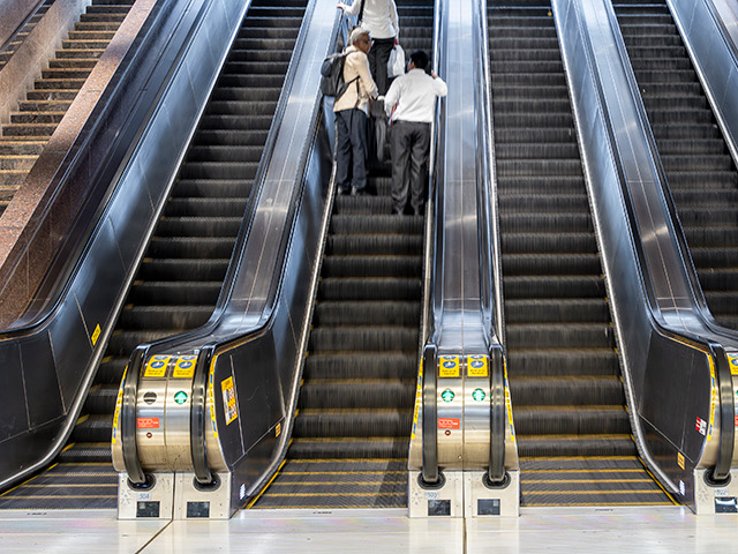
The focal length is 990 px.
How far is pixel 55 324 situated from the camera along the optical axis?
20.9ft

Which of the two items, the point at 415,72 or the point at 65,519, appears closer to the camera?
the point at 65,519

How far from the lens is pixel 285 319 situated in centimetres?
673

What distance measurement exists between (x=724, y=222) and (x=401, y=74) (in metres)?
3.22

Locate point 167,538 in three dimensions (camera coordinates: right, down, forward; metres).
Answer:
(-0.90, 1.17, 4.53)

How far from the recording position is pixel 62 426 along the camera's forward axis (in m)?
6.33

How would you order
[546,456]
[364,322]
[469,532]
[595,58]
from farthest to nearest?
[595,58] > [364,322] > [546,456] > [469,532]

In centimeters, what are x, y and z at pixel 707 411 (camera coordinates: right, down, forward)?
(164, 65, 468)

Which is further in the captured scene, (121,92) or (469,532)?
(121,92)

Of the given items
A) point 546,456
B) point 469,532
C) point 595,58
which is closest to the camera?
point 469,532

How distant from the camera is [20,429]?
5.75 m

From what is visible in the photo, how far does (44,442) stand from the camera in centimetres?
608

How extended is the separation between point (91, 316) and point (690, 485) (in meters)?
4.16

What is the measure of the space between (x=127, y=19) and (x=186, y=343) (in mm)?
5668

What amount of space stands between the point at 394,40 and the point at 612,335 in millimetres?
4381

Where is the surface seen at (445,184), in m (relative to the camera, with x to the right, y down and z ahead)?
(0.64, -0.76, 8.08)

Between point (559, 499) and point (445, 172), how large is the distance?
3.80 metres

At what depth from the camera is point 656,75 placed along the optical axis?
34.8ft

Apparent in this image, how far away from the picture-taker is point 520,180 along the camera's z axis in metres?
8.95

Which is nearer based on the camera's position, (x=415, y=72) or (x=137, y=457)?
(x=137, y=457)

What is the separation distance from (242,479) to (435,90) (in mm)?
4389

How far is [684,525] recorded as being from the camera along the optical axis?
4472mm

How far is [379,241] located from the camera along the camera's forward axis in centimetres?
826
